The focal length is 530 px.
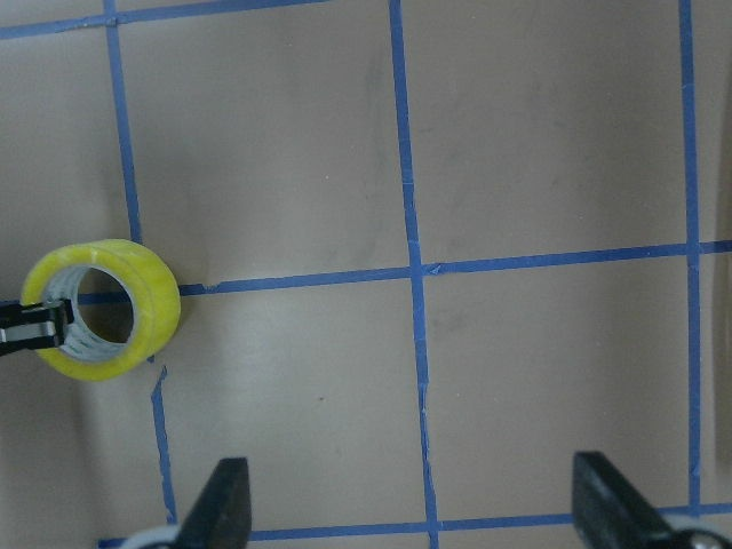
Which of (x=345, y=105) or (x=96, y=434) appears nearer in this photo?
(x=345, y=105)

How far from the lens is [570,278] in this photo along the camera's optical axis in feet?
1.52

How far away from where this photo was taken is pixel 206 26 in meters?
0.45

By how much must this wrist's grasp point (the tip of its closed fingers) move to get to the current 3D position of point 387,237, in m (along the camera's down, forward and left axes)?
(-0.090, 0.306, -0.005)

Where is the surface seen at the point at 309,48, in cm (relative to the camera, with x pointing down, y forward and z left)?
(-19.1, 45.0, 5.0)

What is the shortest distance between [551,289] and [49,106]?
1.536 ft

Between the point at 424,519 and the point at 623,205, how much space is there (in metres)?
0.34

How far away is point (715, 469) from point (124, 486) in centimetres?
54.8

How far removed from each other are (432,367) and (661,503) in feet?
0.81

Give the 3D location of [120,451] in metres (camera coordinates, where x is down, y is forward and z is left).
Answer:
(0.166, 0.500, 0.233)

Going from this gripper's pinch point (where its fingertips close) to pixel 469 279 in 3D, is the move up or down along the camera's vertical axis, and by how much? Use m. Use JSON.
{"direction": "up", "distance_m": 0.053}

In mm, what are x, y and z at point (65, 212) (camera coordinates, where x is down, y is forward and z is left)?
(-56, 476, 271)

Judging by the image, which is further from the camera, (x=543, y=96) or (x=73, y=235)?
(x=73, y=235)

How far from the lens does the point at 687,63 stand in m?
0.44

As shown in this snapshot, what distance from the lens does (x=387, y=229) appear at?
18.31 inches

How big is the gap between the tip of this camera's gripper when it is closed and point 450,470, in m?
0.36

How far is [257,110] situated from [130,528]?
411 millimetres

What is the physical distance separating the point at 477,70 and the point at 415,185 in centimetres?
10.8

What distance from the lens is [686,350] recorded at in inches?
18.40

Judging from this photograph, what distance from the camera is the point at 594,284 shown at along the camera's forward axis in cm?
46.4

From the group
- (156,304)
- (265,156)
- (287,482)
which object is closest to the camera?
(156,304)

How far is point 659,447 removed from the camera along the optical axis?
1.571 ft

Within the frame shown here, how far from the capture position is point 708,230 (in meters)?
0.45

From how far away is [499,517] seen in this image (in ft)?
1.62

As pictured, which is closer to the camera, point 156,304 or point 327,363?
point 156,304

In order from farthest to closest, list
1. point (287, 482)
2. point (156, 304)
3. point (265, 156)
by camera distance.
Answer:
point (287, 482) > point (265, 156) > point (156, 304)

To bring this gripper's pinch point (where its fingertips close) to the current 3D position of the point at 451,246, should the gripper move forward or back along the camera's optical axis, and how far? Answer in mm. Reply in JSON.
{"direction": "forward", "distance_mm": 305}
